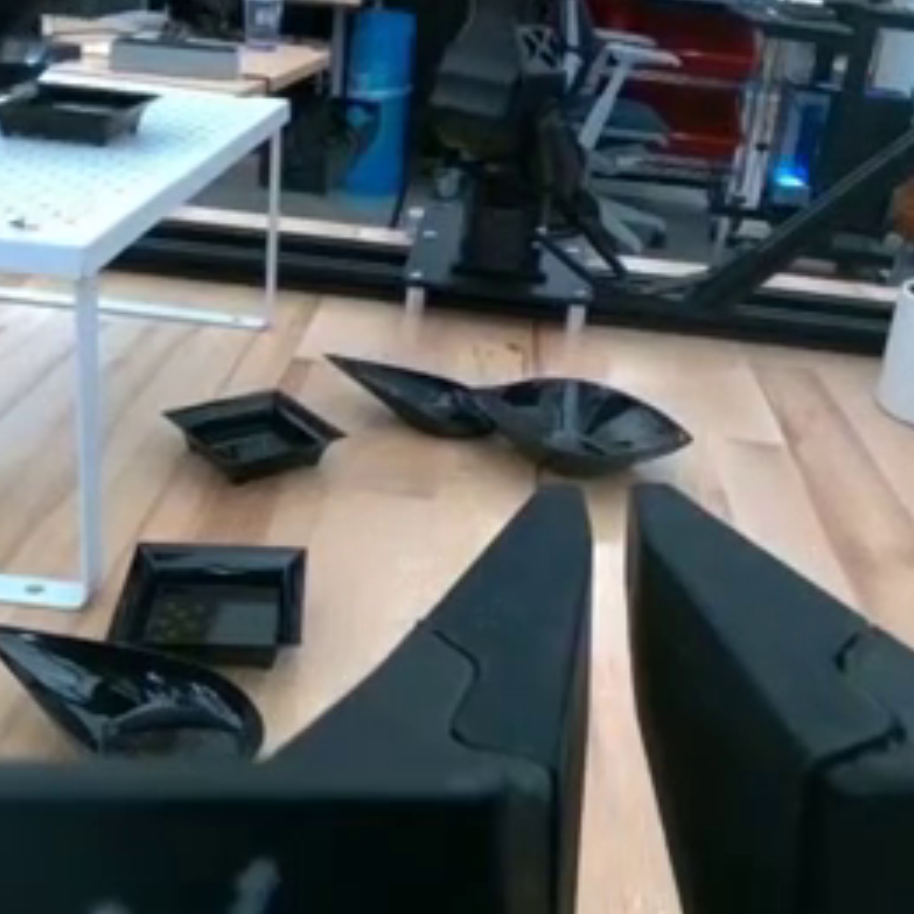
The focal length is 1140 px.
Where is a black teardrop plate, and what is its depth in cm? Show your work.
Pixel: (138, 702)
Opposite edges: (24, 685), (262, 725)
Size in the image = √((262 - 24)² + (725 - 685)²) = 241 px
Physical size ≈ 7.0 cm
Distance = focal length × physical size / size in the image = 1140 × 7.0 / 241 = 33.1 cm
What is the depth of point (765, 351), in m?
0.759
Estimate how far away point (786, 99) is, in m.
3.355
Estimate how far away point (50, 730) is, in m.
0.345
